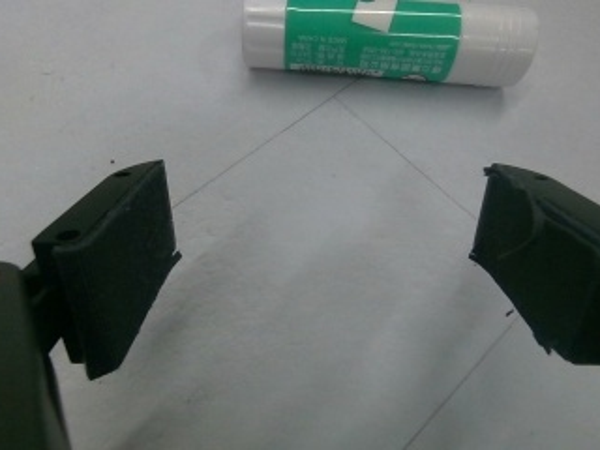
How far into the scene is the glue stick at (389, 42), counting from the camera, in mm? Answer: 131 mm
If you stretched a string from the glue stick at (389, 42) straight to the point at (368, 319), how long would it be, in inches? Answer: 3.4 in
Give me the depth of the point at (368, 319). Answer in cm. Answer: 11.4 cm
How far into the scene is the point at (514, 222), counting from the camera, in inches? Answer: 3.4 in
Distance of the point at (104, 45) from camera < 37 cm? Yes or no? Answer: yes
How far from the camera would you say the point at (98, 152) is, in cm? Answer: 13.4 cm
